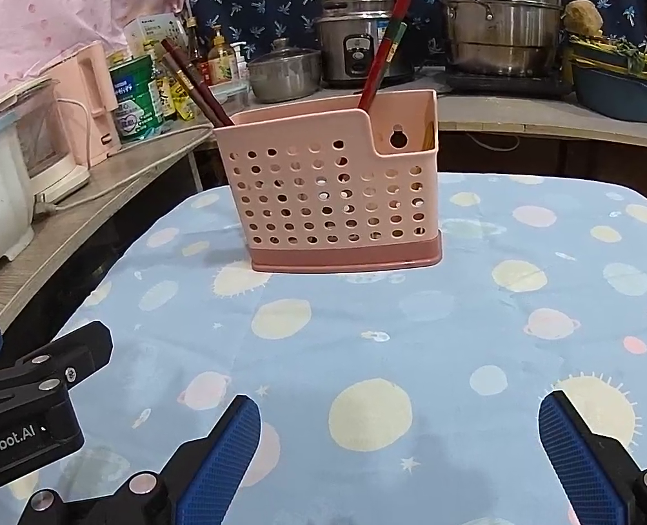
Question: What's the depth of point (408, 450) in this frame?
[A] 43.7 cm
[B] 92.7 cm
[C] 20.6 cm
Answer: C

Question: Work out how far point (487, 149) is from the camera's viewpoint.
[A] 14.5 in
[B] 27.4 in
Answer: B

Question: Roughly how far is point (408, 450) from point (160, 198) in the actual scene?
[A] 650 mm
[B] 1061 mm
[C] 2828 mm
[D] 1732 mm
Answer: A

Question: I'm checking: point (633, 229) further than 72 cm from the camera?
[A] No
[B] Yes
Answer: A

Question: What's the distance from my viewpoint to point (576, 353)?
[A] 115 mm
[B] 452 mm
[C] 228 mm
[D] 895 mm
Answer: C

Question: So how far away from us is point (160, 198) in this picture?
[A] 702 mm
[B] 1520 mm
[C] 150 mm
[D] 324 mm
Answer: A

